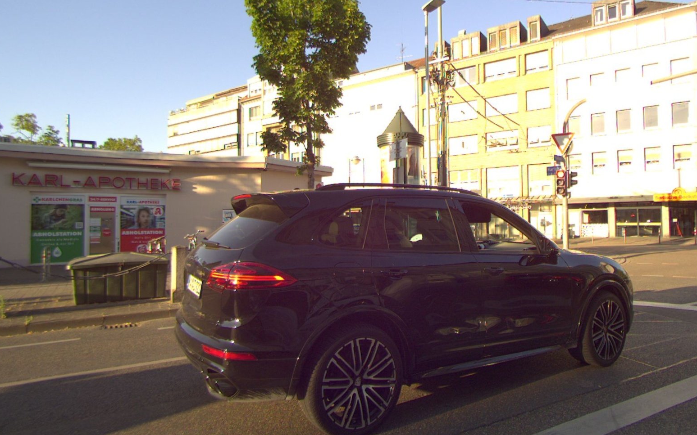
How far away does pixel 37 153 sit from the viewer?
15652 millimetres

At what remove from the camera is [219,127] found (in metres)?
63.2

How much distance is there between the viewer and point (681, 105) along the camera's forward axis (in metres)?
33.3

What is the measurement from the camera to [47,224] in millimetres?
16240

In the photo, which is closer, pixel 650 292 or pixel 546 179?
pixel 650 292

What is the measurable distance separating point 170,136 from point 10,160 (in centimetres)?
5820

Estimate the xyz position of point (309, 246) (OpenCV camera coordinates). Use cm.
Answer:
(-26, 18, 300)

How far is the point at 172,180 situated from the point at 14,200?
4967 mm

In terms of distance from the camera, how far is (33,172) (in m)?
15.8

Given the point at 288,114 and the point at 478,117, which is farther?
the point at 478,117

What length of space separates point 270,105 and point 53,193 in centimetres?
1062

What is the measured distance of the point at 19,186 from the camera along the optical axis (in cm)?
1573

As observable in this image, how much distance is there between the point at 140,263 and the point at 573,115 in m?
37.8

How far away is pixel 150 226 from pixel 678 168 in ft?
114

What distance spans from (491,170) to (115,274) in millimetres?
36260

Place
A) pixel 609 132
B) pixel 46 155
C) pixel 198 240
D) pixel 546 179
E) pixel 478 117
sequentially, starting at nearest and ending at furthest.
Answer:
pixel 198 240, pixel 46 155, pixel 609 132, pixel 546 179, pixel 478 117

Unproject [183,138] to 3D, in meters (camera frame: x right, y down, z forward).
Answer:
(-24.89, -11.56, 68.54)

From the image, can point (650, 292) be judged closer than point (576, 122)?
Yes

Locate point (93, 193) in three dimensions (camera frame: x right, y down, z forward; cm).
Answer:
(-934, -88, 1688)

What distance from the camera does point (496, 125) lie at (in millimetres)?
39415

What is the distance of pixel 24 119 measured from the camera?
123ft

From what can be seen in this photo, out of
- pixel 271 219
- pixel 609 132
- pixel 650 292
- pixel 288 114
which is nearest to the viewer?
pixel 271 219

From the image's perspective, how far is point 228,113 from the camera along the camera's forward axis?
204ft
